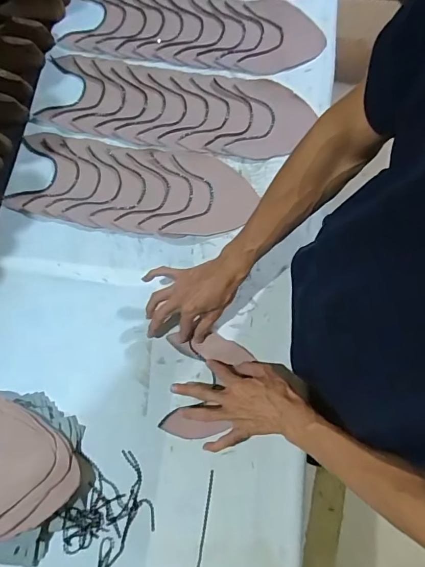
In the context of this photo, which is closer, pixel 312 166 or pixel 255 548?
pixel 312 166

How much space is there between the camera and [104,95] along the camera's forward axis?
77.9 centimetres

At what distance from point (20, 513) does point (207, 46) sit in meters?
0.865

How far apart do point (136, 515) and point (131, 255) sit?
0.411m

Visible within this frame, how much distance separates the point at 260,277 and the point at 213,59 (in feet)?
1.472

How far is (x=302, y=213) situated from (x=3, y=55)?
0.684 meters

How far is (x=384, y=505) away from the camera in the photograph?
15.22 inches

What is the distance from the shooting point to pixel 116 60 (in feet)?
2.592

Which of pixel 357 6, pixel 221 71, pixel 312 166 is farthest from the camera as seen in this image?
pixel 357 6

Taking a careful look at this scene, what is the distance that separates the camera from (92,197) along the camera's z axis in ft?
2.404

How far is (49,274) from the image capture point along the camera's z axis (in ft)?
2.312

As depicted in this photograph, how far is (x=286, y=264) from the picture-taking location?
682 mm

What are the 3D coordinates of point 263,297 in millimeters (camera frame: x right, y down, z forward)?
(87, 24, 679)

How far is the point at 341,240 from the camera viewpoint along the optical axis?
0.404 meters

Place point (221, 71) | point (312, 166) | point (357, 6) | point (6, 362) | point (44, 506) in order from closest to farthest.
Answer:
point (312, 166) < point (44, 506) < point (6, 362) < point (221, 71) < point (357, 6)

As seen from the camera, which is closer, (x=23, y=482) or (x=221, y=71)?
(x=23, y=482)

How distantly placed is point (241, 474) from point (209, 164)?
1.720ft

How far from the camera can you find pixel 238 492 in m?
0.609

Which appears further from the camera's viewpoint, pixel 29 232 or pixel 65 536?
pixel 29 232

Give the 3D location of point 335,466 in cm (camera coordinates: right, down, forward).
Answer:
(13.7, 20.3, 44.6)

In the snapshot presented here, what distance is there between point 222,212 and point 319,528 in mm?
1110

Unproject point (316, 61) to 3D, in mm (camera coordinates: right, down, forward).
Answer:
(204, -435, 786)

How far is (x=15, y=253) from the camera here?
0.715 m
